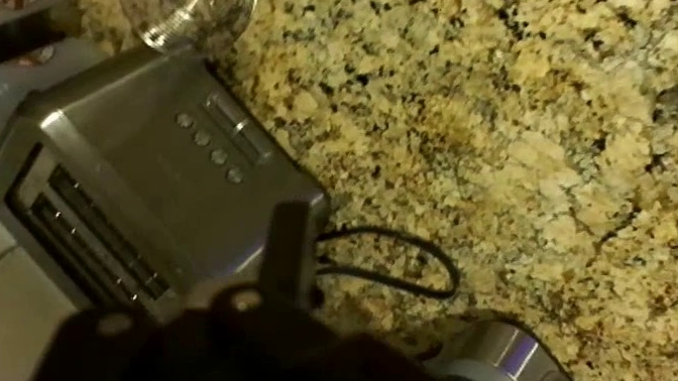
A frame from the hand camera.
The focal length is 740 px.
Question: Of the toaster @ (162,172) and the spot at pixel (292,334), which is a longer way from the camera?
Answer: toaster @ (162,172)

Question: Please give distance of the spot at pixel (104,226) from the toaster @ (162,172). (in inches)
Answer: 2.9

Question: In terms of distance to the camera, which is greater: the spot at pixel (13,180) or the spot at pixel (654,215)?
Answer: spot at pixel (13,180)

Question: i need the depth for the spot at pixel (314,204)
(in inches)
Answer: 29.8

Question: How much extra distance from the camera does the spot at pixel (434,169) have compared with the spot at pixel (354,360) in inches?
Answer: 23.6

